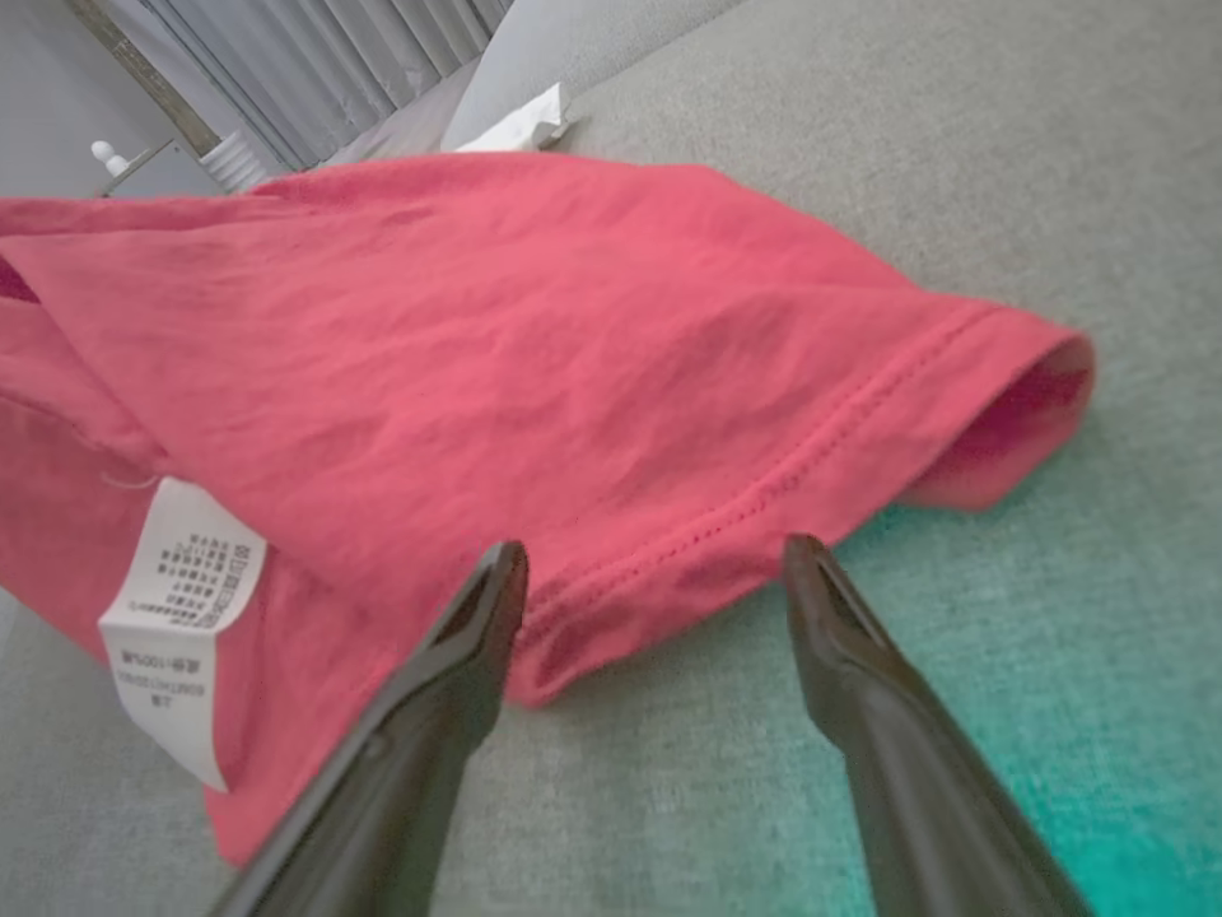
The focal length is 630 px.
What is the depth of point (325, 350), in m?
0.165
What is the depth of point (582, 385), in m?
0.130
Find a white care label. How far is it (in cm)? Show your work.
Location: (200, 552)
Endpoints: (156, 740), (198, 488)
Size in the image = sqrt((198 - 156)^2 + (740 - 488)^2) = 255 px
Real size: about 5.5 cm
Depth = focal length * real size / size in the image = 630 * 5.5 / 255 = 13.6 cm
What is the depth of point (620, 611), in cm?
10.9
